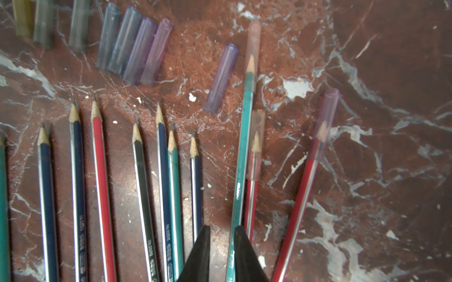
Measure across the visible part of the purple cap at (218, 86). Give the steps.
Physical size ≈ 4.9 cm
Edge pixels: (210, 111), (233, 44)
Size in the image = √((233 - 210)² + (111 - 44)²) = 71 px
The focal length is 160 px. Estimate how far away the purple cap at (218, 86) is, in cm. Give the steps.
Depth = focal length · physical size / size in the image = 160 · 4.9 / 71 = 11.0 cm
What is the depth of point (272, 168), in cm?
11.9
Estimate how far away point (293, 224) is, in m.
0.113
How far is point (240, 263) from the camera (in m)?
0.073
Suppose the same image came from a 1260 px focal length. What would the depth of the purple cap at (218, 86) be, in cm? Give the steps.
Depth = focal length · physical size / size in the image = 1260 · 4.9 / 71 = 87.0 cm
